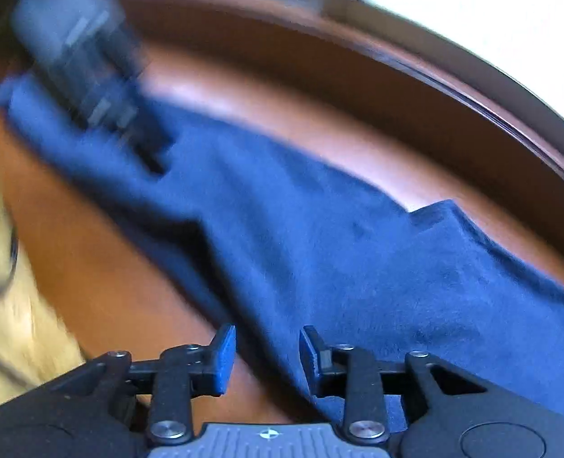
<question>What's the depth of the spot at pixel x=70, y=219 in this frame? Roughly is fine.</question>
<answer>Around 22 centimeters.</answer>
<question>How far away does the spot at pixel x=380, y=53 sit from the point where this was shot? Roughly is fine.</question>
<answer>I'd estimate 35 centimeters.</answer>
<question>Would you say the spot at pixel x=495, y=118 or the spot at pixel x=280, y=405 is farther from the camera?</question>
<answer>The spot at pixel x=495, y=118, by depth.</answer>
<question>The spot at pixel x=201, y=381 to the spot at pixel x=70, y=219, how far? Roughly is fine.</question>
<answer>20 centimeters</answer>
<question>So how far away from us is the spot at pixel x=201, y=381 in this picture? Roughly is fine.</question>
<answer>8 centimeters, roughly.</answer>
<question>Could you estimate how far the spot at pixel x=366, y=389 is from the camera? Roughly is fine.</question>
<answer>The spot at pixel x=366, y=389 sits about 7 centimeters away.</answer>
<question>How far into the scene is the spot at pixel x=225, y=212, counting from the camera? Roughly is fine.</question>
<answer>Estimated at 24 centimeters.</answer>
